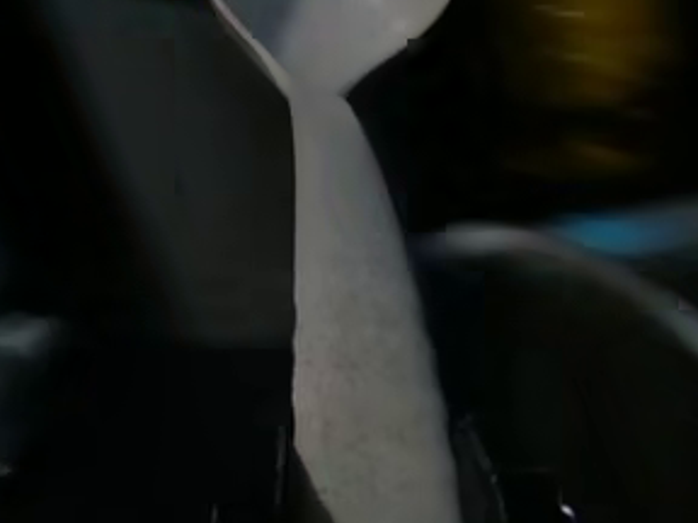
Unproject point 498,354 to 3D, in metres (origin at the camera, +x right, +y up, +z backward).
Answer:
(0.060, -0.038, -0.408)

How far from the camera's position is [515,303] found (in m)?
0.414

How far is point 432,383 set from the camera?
0.361 feet

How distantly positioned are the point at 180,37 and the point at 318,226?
8.22 inches

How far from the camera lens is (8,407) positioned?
363 millimetres

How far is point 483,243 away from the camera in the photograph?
0.404 meters

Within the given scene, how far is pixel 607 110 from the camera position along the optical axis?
0.479 meters

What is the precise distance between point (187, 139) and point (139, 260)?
0.188ft

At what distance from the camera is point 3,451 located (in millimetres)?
341

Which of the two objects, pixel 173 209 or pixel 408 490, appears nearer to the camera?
pixel 408 490

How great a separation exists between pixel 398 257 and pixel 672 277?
0.337 meters

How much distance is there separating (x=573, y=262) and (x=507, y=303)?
0.031 metres

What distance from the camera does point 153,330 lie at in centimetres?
40.5

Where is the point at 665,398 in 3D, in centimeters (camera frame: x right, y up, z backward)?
(13.3, -5.8, -42.7)

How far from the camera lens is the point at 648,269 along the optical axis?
43.7 centimetres

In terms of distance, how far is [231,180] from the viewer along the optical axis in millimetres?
346

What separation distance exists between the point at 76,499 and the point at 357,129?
0.202 m

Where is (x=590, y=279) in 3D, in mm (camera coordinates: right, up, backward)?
(97, -8, -411)

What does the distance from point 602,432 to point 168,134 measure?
22.2 cm
